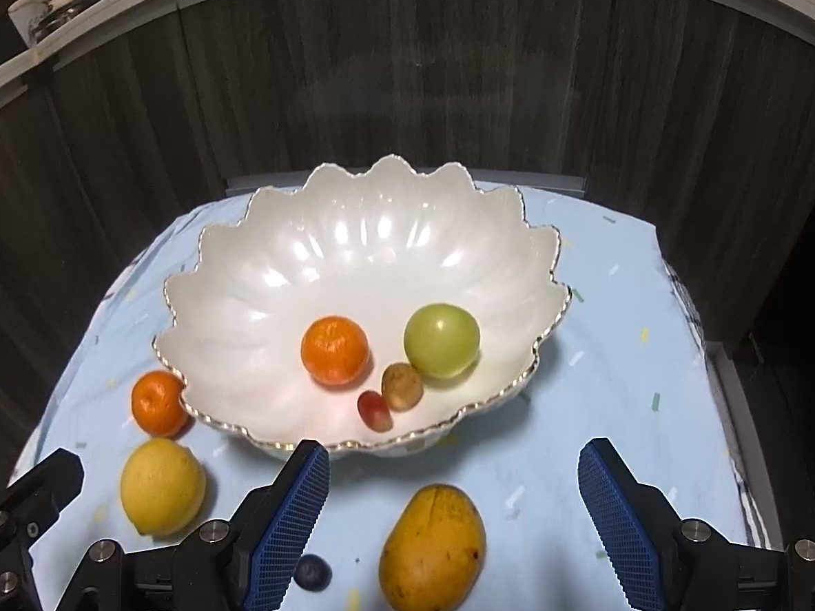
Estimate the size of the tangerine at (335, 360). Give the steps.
Actual span ≈ 4.6 cm
Opposite edges: (335, 315), (335, 386)
Span in pixels = 386 - 315 = 71 px
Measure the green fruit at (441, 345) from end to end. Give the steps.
Actual span ≈ 4.6 cm
Opposite edges: (441, 303), (441, 379)
Span in pixels = 379 - 303 = 76 px
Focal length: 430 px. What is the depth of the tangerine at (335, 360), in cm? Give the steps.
Depth = focal length * actual span / span in pixels = 430 * 4.6 / 71 = 27.9 cm
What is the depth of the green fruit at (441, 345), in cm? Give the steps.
Depth = focal length * actual span / span in pixels = 430 * 4.6 / 76 = 26.0 cm
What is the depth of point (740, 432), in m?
0.722
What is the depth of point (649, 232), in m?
0.381
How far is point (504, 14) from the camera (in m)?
0.413
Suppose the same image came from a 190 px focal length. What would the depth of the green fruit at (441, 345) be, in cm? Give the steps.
Depth = focal length * actual span / span in pixels = 190 * 4.6 / 76 = 11.5 cm
